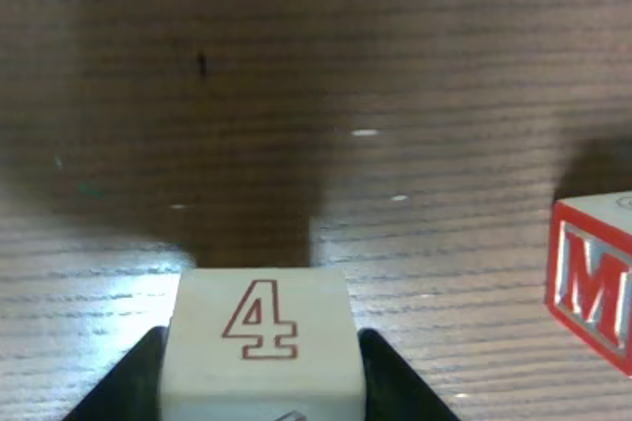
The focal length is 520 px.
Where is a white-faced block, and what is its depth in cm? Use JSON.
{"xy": [263, 368], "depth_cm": 7.6}
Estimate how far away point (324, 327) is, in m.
0.083
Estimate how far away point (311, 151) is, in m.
0.117
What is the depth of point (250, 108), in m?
0.113
